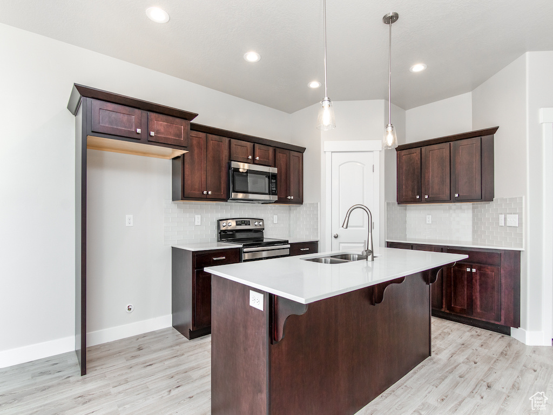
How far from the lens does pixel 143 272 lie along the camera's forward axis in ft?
10.6

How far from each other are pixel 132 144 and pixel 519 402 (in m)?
3.53

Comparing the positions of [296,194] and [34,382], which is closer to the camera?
[34,382]

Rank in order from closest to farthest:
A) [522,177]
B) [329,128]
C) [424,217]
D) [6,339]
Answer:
[329,128] < [6,339] < [522,177] < [424,217]

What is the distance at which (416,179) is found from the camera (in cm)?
412

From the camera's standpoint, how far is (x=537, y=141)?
117 inches

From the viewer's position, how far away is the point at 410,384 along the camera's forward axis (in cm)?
223

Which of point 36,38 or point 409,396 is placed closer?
point 409,396

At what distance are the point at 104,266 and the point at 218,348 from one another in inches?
71.4

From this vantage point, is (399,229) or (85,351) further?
(399,229)

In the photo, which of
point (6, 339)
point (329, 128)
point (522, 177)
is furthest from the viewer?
point (522, 177)

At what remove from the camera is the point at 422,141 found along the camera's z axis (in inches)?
157

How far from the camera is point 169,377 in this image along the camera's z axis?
91.3 inches

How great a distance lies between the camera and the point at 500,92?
11.0ft

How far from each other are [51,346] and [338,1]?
370cm

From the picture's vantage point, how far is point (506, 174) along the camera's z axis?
128 inches

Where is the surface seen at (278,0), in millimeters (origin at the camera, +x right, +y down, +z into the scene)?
(18, -1529, 2246)

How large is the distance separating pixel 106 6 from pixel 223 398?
2.83 meters

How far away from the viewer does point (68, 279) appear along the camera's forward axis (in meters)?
2.77

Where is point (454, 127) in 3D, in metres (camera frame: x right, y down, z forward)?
(2.39, -1.07, 4.07)

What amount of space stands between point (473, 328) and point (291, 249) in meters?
2.20

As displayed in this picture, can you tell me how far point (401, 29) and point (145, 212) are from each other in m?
3.00

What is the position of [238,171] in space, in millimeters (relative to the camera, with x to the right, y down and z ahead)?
(-459, -440, 3660)
